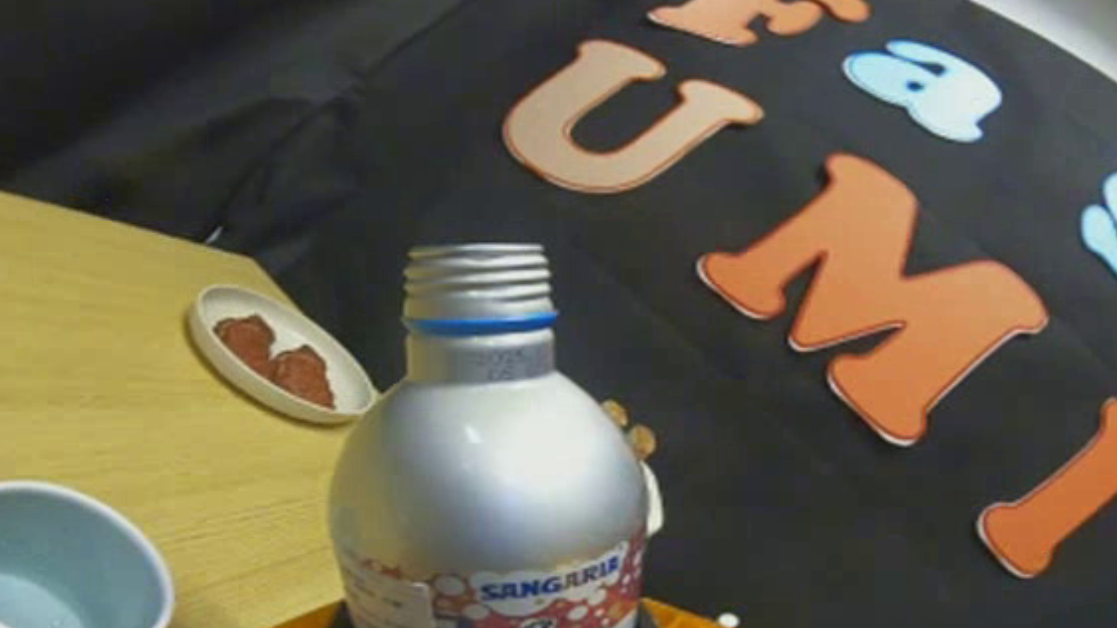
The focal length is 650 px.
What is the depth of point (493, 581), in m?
0.104
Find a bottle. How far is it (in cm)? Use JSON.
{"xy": [491, 485], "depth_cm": 10.5}
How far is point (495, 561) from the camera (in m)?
0.103
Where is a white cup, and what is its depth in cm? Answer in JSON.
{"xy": [40, 585], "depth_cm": 19.6}
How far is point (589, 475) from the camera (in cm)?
11.0
